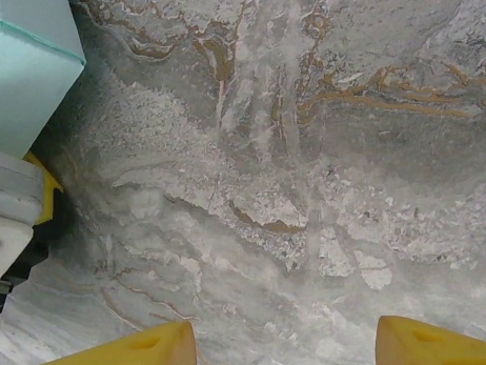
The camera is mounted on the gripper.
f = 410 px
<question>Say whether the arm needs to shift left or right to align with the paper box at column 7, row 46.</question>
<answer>I'm going with left.</answer>
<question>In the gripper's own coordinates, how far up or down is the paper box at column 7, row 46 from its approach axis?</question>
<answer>You need 5.0 cm up.</answer>
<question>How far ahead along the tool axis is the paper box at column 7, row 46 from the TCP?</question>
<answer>Around 12.1 cm forward.</answer>
